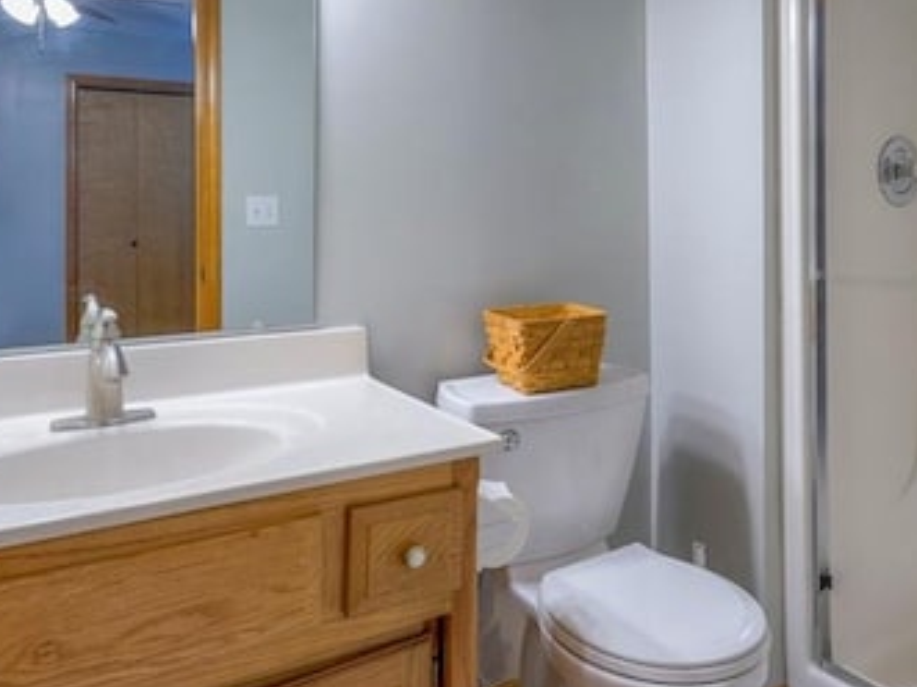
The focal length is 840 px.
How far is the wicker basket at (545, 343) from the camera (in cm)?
161.8
